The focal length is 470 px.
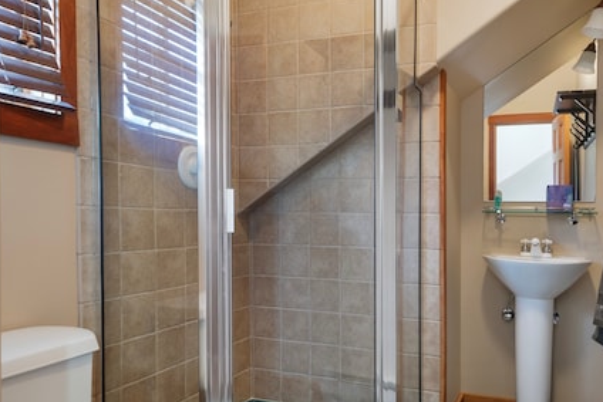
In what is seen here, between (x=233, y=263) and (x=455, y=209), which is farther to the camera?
(x=455, y=209)

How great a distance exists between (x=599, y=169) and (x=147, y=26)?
215 cm

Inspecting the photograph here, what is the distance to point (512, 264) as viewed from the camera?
2151 millimetres

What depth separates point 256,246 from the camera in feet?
6.42

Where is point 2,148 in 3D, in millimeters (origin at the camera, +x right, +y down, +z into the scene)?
(-783, -134, 1311)

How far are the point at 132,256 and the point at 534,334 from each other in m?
1.85

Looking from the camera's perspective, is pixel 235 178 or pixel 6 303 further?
pixel 235 178

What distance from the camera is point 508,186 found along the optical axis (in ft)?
8.14

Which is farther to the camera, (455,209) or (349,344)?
(455,209)

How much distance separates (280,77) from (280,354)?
122 centimetres

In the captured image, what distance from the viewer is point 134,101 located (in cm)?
171

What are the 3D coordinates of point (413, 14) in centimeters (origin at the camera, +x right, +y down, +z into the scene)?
(47, -77, 199)

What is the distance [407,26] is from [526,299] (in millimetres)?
1388

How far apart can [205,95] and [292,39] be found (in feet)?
2.23

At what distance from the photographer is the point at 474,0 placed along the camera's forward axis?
1.93m

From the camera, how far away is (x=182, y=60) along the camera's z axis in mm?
1613

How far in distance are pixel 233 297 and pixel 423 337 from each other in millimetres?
913

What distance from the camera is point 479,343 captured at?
252 cm

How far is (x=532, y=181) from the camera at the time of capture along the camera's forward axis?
244 cm

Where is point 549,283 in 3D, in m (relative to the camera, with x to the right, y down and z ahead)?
(1.16, 0.39, 2.11)

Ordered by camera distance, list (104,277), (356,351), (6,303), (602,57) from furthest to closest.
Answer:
(602,57)
(356,351)
(104,277)
(6,303)

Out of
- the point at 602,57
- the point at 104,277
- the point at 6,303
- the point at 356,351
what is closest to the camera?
the point at 6,303

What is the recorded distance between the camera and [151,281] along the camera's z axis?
1.67m
